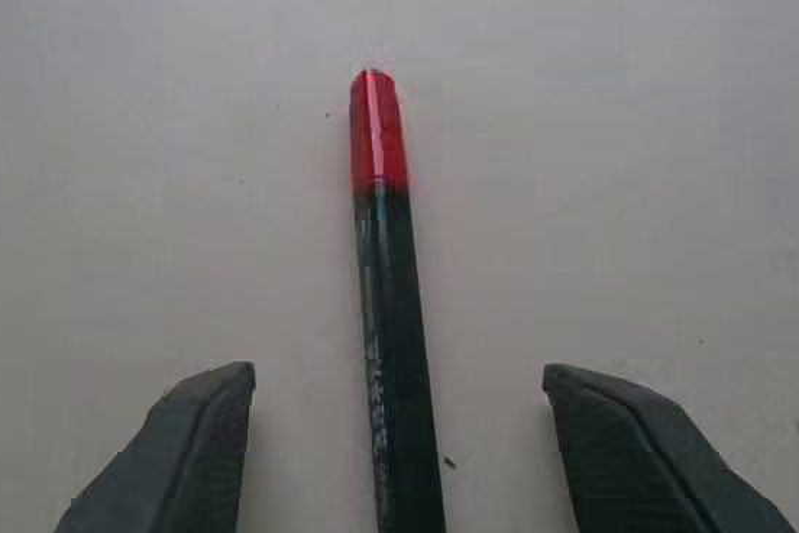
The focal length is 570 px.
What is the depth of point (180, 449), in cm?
6.9
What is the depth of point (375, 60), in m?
0.138
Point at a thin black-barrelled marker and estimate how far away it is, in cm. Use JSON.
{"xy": [394, 409], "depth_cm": 9.6}
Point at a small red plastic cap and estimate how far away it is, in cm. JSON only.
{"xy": [375, 128], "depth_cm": 11.6}
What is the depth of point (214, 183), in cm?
12.4
